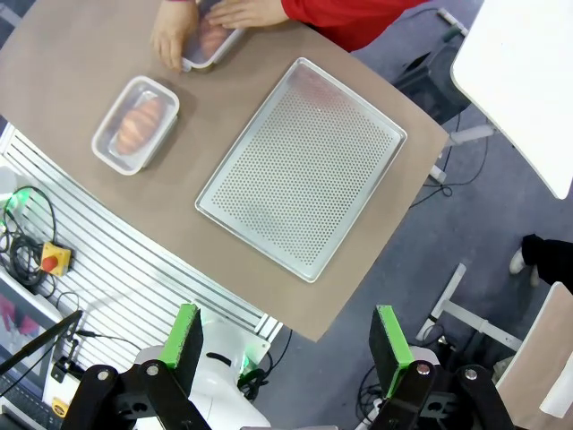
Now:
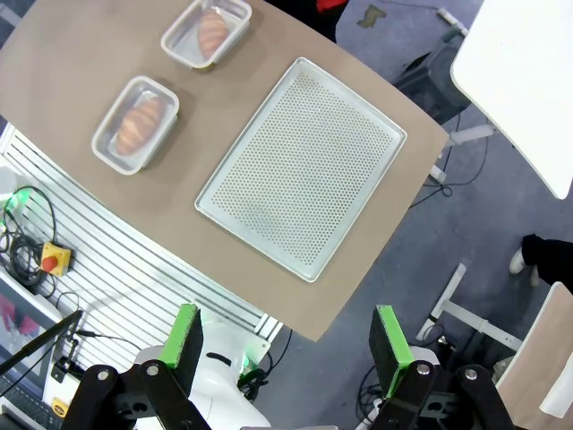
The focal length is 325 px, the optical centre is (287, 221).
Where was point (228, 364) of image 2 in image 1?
[228, 364]
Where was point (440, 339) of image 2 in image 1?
[440, 339]
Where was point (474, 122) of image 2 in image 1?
[474, 122]
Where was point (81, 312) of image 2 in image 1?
[81, 312]
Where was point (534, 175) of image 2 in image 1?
[534, 175]
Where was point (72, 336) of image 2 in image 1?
[72, 336]
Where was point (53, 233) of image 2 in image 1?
[53, 233]
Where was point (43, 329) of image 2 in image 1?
[43, 329]
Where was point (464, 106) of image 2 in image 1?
[464, 106]
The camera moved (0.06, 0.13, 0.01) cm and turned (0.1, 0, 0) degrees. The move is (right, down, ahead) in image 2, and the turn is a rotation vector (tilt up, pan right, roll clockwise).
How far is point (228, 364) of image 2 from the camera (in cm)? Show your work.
In image 1: (228, 364)
Lens distortion: too large to triangulate
Estimated depth ~ 65.7 cm
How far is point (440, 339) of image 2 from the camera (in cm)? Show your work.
In image 1: (440, 339)
Lens distortion: too large to triangulate
Estimated depth ~ 170.6 cm
